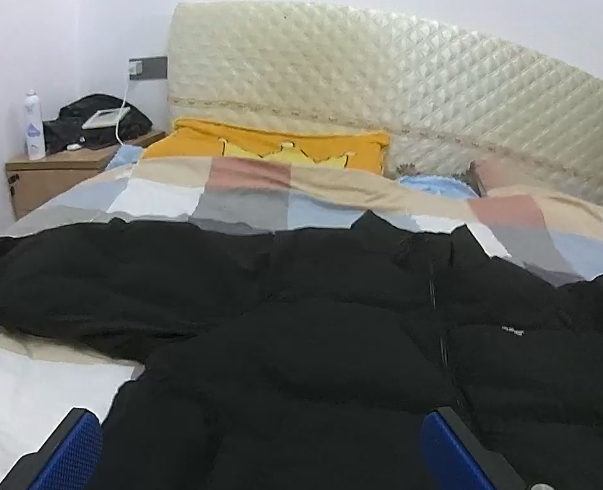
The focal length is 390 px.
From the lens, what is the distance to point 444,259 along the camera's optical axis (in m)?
0.533

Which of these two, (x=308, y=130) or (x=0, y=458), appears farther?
(x=308, y=130)

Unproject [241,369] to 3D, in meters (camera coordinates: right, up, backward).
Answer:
(-0.051, -0.106, -0.320)

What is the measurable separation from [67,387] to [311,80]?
1045mm

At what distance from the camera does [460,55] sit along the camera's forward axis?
40.12 inches

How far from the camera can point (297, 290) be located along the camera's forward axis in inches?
17.56

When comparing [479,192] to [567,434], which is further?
[479,192]

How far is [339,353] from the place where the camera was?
0.349 m

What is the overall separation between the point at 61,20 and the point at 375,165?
125.0 centimetres

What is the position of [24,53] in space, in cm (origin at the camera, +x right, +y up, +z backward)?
(-89.8, 69.7, -96.6)

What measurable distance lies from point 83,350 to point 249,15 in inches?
42.63

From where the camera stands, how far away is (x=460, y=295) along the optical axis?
475mm

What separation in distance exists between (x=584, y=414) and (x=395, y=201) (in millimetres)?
622

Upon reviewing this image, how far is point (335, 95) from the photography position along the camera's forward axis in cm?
111.1

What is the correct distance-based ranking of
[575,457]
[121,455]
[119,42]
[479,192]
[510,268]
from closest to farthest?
[121,455] → [575,457] → [510,268] → [479,192] → [119,42]

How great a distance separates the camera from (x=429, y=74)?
105.7 cm

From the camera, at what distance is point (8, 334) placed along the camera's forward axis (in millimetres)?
355
